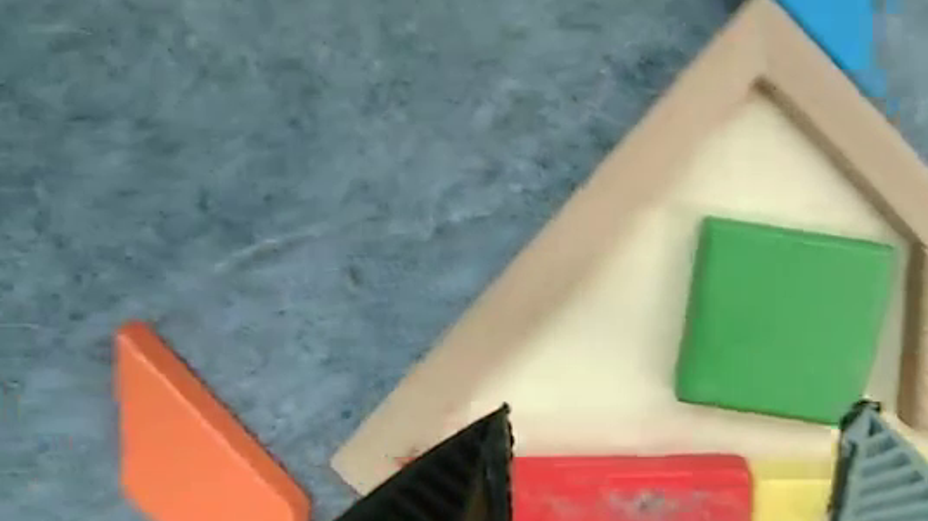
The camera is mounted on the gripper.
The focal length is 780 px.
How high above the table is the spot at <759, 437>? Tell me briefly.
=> Its height is 0.0 centimetres.
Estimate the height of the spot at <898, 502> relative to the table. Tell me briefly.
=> It's 6.1 centimetres up.
